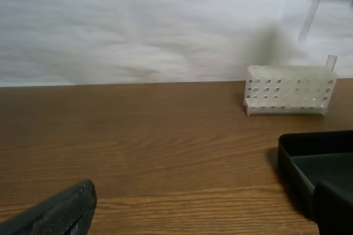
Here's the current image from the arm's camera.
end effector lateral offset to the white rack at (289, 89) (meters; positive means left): -0.171
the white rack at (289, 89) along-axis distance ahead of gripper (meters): 0.369
